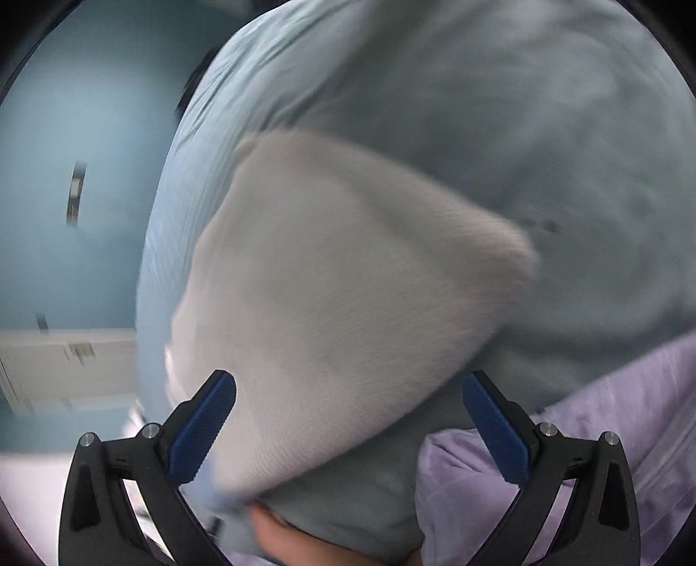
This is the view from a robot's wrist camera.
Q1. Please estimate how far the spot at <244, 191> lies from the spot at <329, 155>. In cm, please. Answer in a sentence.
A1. The distance is about 13.2 cm.

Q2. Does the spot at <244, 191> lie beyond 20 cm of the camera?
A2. yes

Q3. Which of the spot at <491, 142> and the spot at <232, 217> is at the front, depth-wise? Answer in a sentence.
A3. That's the spot at <491, 142>.

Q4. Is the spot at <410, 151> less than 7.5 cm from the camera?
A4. no

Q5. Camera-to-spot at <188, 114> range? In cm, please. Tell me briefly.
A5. 51.6 cm from the camera.

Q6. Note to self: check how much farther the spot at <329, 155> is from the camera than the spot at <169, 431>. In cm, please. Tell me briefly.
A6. Around 12.7 cm, I think.

